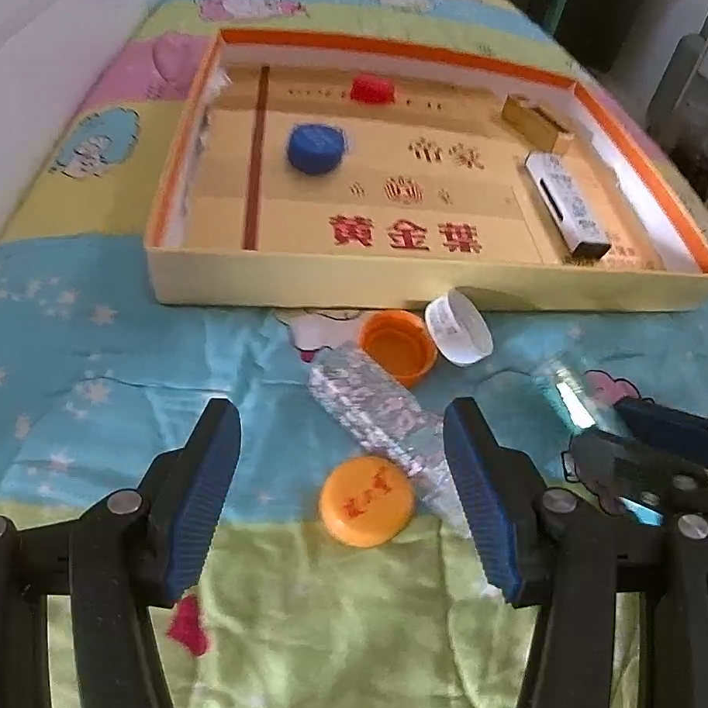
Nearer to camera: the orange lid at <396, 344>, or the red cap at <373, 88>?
Going with the orange lid.
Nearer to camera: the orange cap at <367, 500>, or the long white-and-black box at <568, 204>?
Going with the orange cap.
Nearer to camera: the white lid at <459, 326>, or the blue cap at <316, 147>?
Going with the white lid.
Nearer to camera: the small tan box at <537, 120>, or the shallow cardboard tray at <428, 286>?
Going with the shallow cardboard tray.
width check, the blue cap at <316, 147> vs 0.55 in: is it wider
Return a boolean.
True
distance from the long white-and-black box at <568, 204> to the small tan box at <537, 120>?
Just about 8.9 cm.
